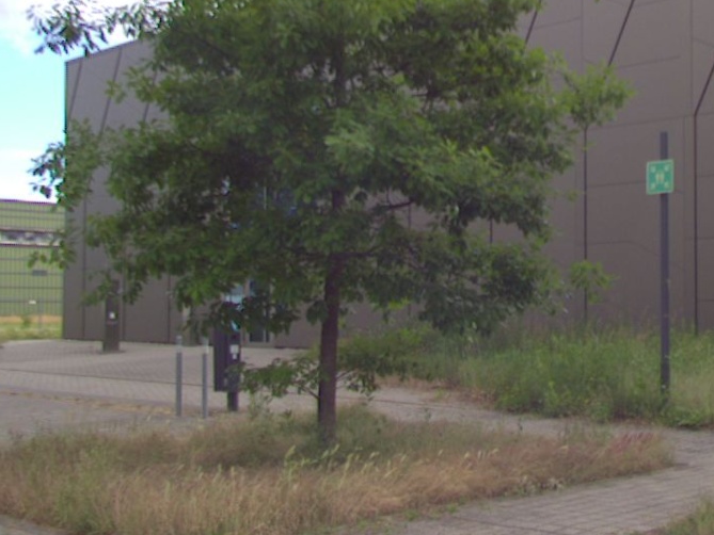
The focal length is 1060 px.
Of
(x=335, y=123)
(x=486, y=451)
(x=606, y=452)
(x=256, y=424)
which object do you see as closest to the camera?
(x=335, y=123)

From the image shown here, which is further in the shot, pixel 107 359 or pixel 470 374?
pixel 107 359

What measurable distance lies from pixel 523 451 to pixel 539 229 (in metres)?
2.48

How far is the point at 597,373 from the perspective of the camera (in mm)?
14334

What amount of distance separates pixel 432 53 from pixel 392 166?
6.78 ft

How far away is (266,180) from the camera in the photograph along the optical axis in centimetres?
1044

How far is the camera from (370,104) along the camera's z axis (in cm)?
881

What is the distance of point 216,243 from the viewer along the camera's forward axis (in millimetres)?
9151

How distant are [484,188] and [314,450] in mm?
3845

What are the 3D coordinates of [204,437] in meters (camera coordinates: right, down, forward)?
(-1.66, 1.84, 12.19)

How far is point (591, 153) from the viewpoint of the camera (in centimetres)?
992

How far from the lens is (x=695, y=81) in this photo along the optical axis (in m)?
20.6

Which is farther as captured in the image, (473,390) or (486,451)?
(473,390)

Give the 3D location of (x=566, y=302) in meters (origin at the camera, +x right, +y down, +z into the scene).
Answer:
(2.01, 0.32, 10.03)

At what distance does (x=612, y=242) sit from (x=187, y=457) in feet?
42.8

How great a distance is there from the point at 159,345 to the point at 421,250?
87.5 feet

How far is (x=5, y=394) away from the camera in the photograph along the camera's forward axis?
20.8 m

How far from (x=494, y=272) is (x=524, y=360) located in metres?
6.27

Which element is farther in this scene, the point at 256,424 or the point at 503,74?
the point at 256,424

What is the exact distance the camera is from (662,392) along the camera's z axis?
13168 millimetres

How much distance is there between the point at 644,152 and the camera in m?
21.4

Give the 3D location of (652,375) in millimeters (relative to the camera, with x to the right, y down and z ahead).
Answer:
(4261, 1516, 14941)

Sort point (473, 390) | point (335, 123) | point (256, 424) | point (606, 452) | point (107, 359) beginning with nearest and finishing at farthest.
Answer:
point (335, 123) < point (606, 452) < point (256, 424) < point (473, 390) < point (107, 359)
